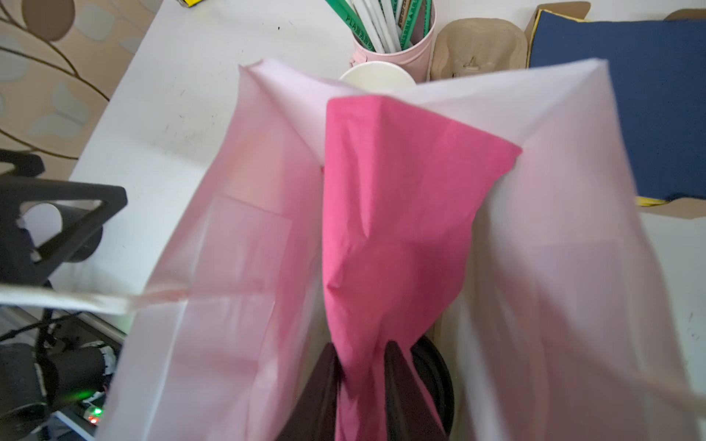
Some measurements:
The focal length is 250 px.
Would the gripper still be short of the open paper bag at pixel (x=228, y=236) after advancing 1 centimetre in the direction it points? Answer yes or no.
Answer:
Yes
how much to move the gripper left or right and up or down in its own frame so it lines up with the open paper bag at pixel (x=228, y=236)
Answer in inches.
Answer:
Left: 2.1 inches / up: 1.5 inches
